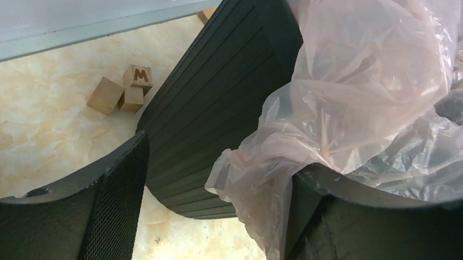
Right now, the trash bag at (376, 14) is 9.5 centimetres from the gripper tips.
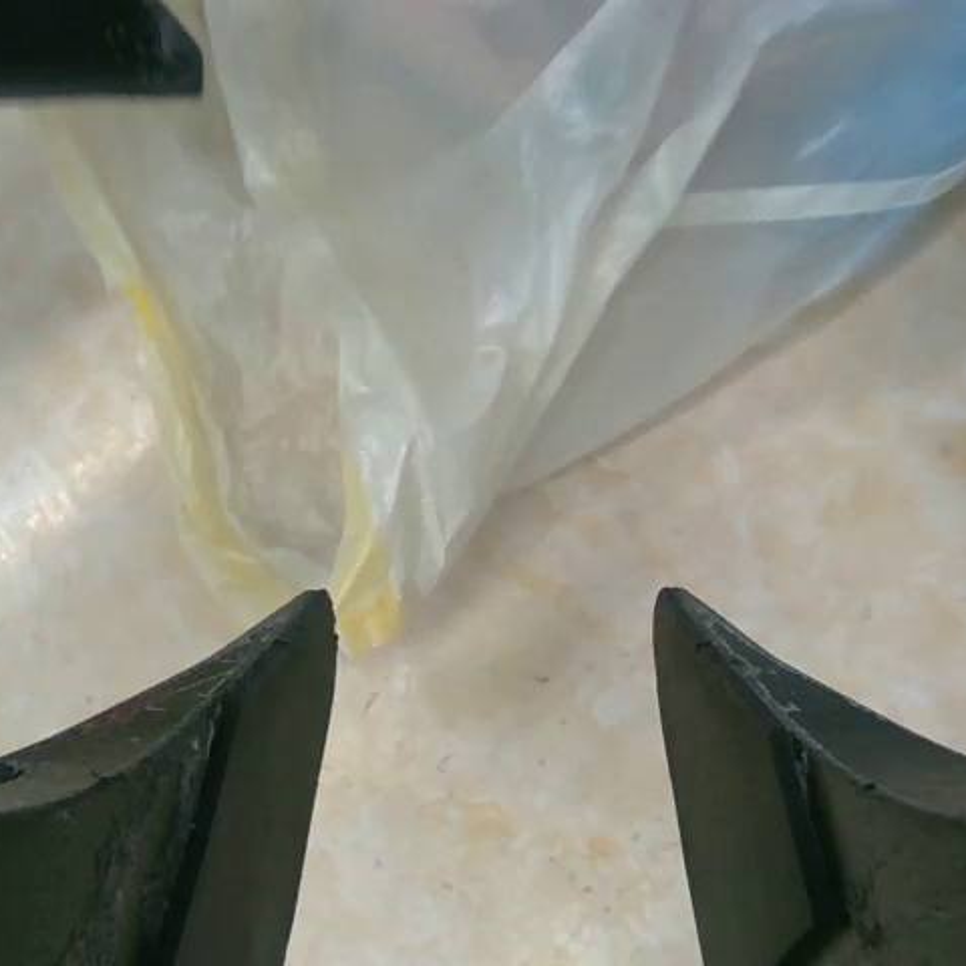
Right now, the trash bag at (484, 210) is 16.0 centimetres from the gripper tips.
